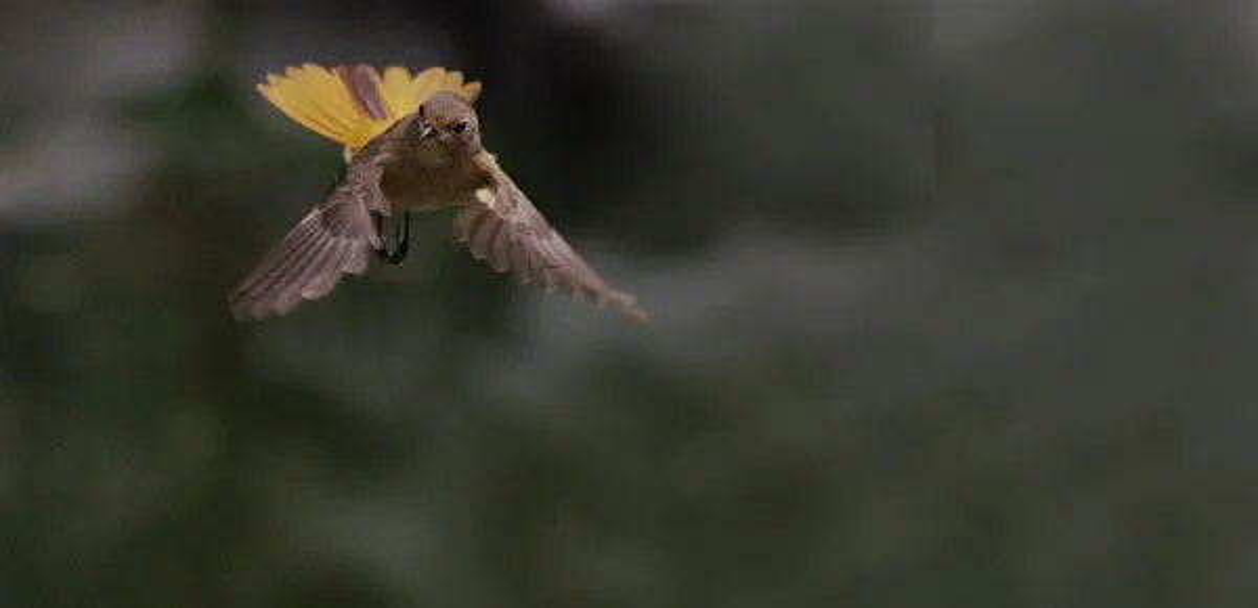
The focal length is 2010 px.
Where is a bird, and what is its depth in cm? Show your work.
Position in the image: (405, 181)
Edges: (258, 89), (648, 315)
Apparent span = √((648 - 258)² + (315 - 89)²) = 451 px
True span ≈ 16.5 cm
Distance from the camera = focal length · true span / apparent span = 2010 · 16.5 / 451 = 73.5 cm
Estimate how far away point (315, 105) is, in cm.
81.2
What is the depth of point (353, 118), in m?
0.816
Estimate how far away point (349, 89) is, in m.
0.816
